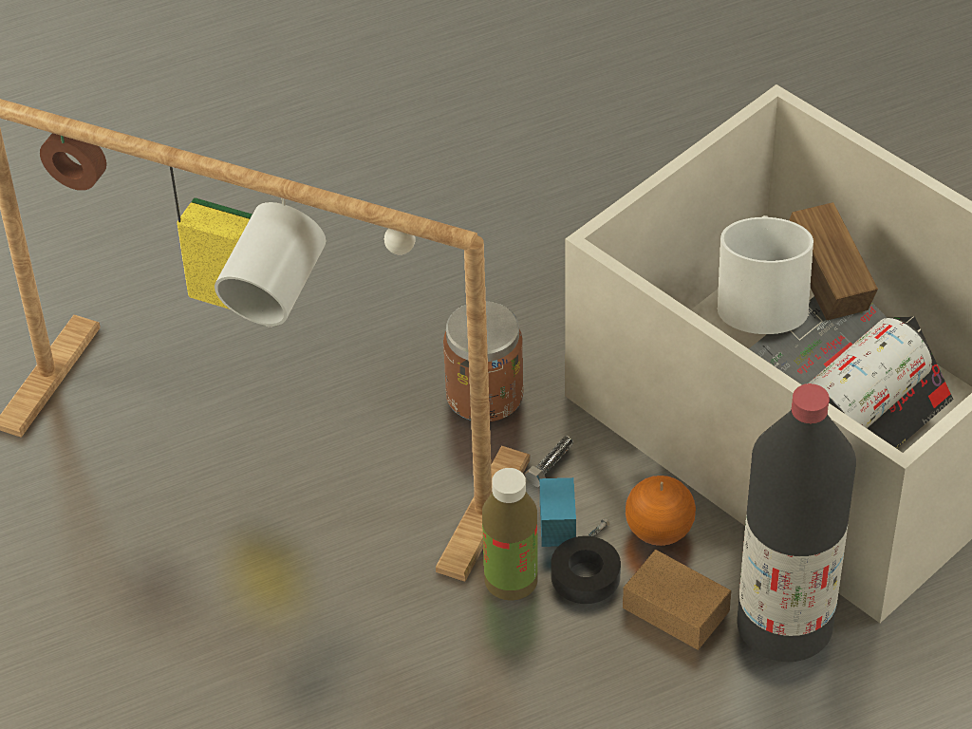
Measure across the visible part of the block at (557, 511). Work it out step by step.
True size ≈ 6.2 cm
Edge pixels: (557, 479), (558, 545)
Apparent size = √((558 - 557)² + (545 - 479)²) = 66 px
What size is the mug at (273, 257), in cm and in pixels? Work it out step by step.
True size ≈ 10.6 cm
Edge pixels: (242, 316), (298, 211)
Apparent size = √((298 - 242)² + (316 - 211)²) = 119 px
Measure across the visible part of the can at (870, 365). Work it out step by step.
True size ≈ 6.5 cm
Edge pixels: (852, 345), (900, 398)
Apparent size = √((900 - 852)² + (398 - 345)²) = 72 px
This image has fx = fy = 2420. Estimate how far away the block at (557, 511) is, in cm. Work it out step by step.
Distance = focal length × true size / apparent size = 2420 × 6.2 / 66 = 227.3 cm
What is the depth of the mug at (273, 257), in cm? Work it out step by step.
Distance = focal length × true size / apparent size = 2420 × 10.6 / 119 = 215.6 cm
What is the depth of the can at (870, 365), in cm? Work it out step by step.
Distance = focal length × true size / apparent size = 2420 × 6.5 / 72 = 218.5 cm
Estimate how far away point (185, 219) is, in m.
2.182
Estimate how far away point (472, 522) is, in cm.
229.3
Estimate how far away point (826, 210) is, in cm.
234.3
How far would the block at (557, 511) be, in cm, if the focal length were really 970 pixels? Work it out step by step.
Distance = focal length × true size / apparent size = 970 × 6.2 / 66 = 91.1 cm
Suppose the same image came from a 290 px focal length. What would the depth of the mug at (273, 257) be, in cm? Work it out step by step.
Distance = focal length × true size / apparent size = 290 × 10.6 / 119 = 25.8 cm
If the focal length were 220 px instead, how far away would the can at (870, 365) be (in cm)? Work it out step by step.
Distance = focal length × true size / apparent size = 220 × 6.5 / 72 = 19.9 cm
